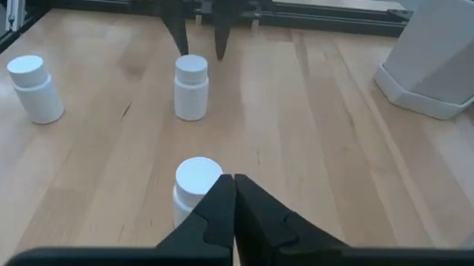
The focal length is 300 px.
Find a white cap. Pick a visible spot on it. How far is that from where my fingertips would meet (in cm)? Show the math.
Where the fingertips would meet: pixel (231, 197), depth ~ 10.9 cm
White cap: pixel (191, 64), depth ~ 32.4 cm
Ahead = object depth - fingertip depth = 32.4 - 10.9 = 21.5 cm
Right of the fingertips ~ -2.4 cm
Down from the fingertips ~ -10.9 cm
Total distance = sqrt(ahead**2 + right**2 + down**2) = sqrt(21.5**2 + (-2.4)**2 + (-10.9)**2) = 24.2 cm
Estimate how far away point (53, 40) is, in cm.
49.1
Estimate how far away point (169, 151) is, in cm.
32.8
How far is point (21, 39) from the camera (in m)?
0.49
